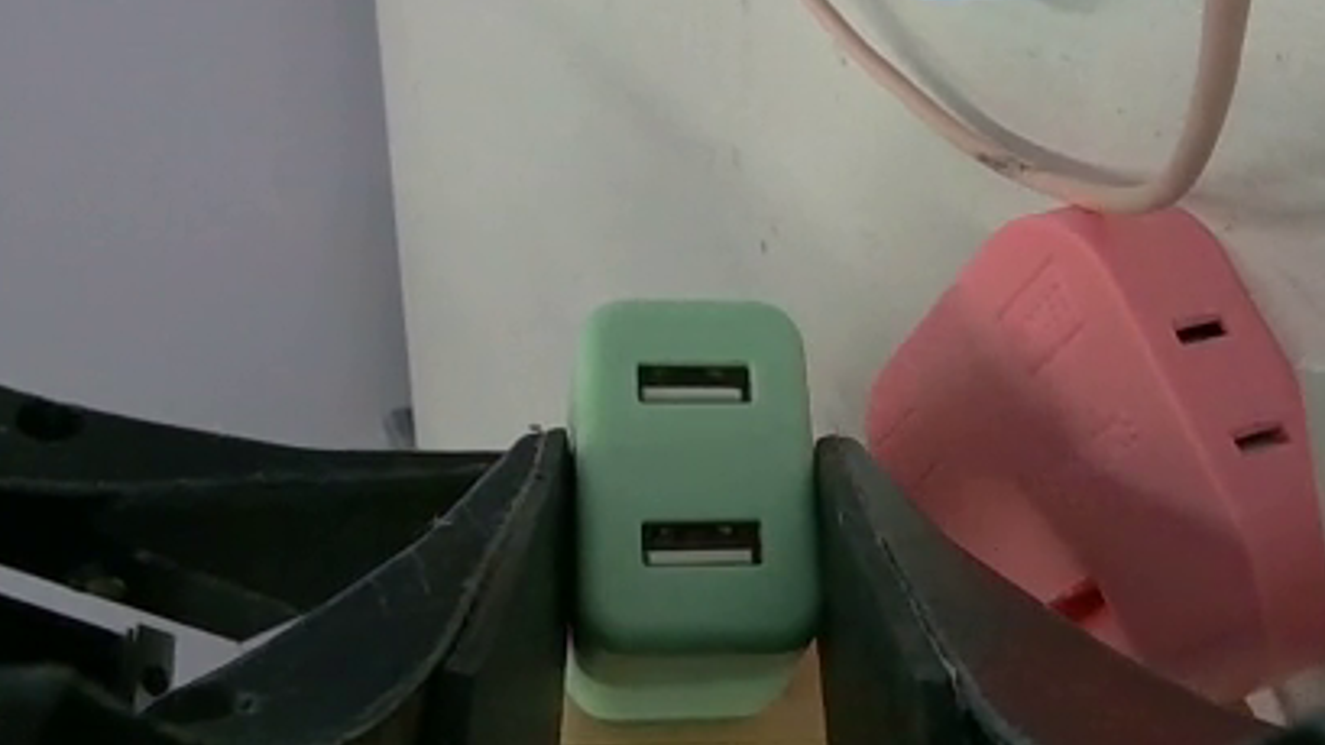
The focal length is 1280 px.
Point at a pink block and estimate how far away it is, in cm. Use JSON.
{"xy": [1090, 412], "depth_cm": 13.7}
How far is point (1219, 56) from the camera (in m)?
0.127
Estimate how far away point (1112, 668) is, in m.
0.080
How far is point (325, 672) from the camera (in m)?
0.080
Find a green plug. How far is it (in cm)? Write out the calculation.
Pixel: (688, 412)
Endpoints: (693, 302), (693, 720)
Apparent span = 720 - 302 = 418 px
Actual span: about 4.8 cm
Depth = focal length * actual span / apparent span = 1280 * 4.8 / 418 = 14.7 cm
